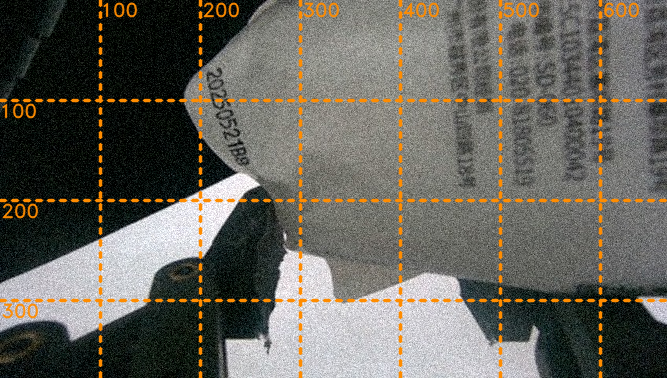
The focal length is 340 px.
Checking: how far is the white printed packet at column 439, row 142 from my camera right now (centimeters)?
5.6 cm
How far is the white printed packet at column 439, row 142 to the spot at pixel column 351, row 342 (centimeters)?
16.9 cm
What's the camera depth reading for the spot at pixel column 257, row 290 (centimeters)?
7.2 cm
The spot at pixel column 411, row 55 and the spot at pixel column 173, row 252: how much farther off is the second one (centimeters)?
24.9 cm
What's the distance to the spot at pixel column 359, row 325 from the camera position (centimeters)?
20.6 cm
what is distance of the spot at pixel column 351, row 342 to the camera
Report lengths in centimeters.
19.6 cm
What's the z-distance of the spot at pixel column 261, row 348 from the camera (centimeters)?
19.9 cm
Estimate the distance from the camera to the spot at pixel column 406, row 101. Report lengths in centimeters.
5.7 cm
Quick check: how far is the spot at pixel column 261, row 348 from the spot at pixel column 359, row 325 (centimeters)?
5.9 cm
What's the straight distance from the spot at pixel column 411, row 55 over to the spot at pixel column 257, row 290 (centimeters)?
5.5 cm
